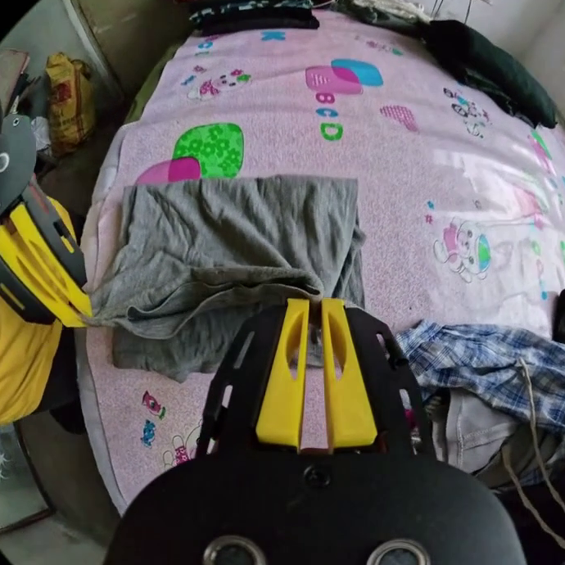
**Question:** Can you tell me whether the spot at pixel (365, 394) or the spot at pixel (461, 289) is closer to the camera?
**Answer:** The spot at pixel (365, 394)

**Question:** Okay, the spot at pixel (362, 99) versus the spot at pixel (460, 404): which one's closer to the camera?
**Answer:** The spot at pixel (460, 404)

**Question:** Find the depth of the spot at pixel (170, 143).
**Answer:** Approximately 35.2 centimetres

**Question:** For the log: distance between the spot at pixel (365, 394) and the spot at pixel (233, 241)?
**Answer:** Approximately 27.5 centimetres

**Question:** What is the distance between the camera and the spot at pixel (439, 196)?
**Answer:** Approximately 33.5 centimetres

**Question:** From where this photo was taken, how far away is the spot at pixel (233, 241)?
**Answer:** Approximately 30.8 centimetres

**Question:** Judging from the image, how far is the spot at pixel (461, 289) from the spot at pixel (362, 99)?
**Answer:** Approximately 43.2 centimetres

